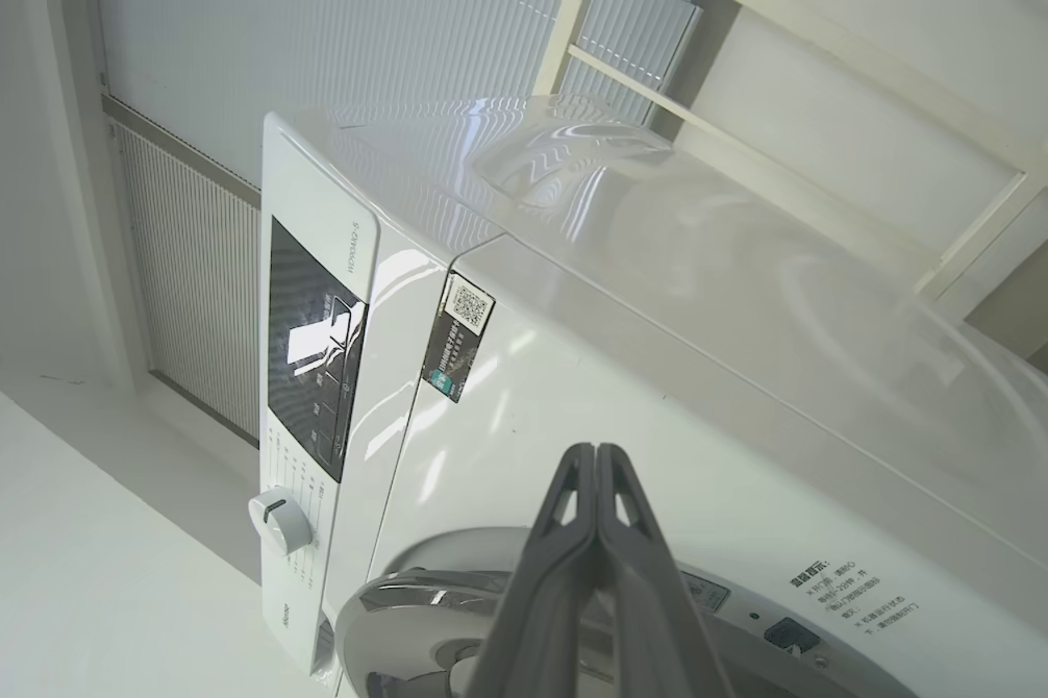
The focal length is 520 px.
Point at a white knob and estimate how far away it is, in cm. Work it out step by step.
Pixel: (276, 514)
Opposite edges: (267, 491), (292, 551)
Size in the image = √((292 − 267)² + (551 − 491)²) = 65 px
Real size ≈ 5.0 cm
Depth = focal length × real size / size in the image = 520 × 5.0 / 65 = 40.0 cm
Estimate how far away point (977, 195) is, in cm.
81.8
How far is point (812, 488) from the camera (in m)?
0.21
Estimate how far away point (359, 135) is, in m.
0.27
